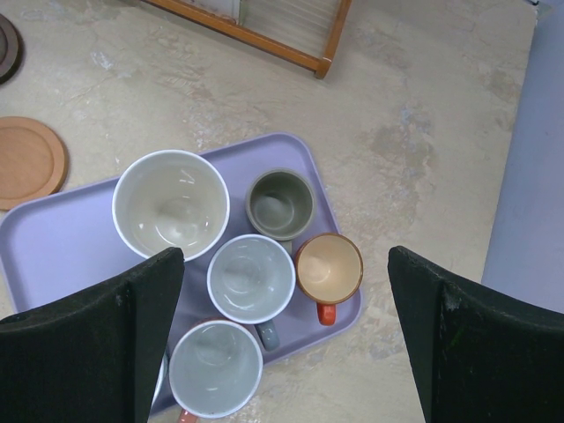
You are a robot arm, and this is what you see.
Laterally, the tan coaster near (33, 163) lies away from the gripper tips by 23.9 cm to the left.
In this image, the lavender tray near (62, 246) sits on the gripper's left.
